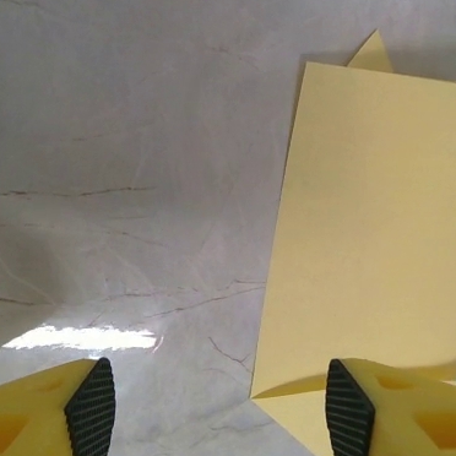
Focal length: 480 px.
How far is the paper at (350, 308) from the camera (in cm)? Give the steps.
True span ≈ 12.8 cm
Endpoints: (304, 441), (432, 80)
Apparent span = √((432 - 304)² + (441 - 80)²) = 383 px
Distance from the camera = focal length · true span / apparent span = 480 · 12.8 / 383 = 16.0 cm
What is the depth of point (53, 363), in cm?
10.8
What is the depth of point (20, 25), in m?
0.085
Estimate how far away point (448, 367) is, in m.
0.209
